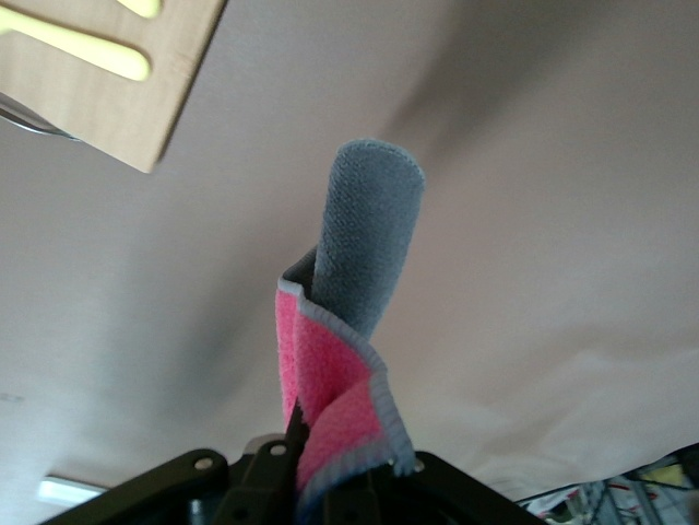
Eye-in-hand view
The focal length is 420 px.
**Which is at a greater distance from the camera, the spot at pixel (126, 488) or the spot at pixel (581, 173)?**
The spot at pixel (581, 173)

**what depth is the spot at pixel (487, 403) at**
23.9 inches

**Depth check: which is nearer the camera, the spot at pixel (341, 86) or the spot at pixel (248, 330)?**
The spot at pixel (341, 86)

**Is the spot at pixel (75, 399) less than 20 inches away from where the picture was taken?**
No

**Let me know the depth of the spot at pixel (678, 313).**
19.2 inches

